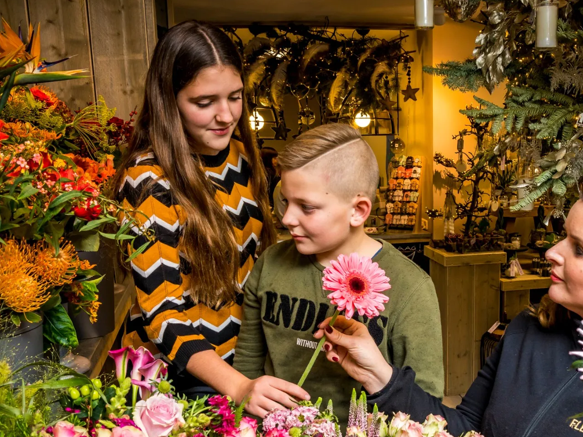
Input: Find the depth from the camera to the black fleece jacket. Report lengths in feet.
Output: about 4.9 ft
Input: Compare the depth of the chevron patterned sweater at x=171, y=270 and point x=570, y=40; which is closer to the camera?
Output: the chevron patterned sweater at x=171, y=270
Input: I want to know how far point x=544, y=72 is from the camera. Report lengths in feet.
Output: about 7.9 ft
